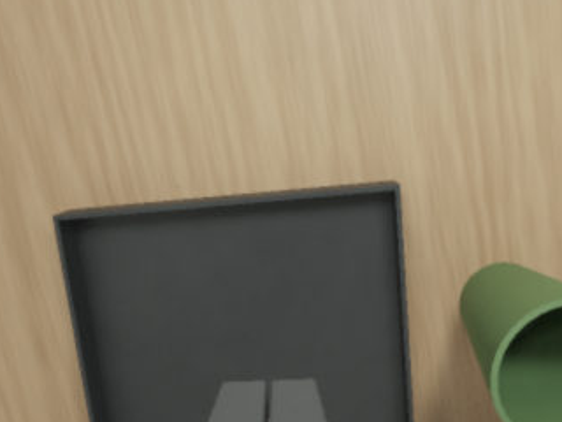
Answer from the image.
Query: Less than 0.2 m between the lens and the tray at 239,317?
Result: No
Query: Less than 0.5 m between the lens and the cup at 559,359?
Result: Yes
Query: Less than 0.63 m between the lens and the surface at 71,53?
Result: Yes
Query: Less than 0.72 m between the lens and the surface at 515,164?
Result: Yes
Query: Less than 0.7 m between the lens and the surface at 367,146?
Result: Yes
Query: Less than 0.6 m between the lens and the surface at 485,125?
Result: Yes
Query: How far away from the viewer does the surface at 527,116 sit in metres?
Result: 0.353 m
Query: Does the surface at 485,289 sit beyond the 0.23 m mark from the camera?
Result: Yes
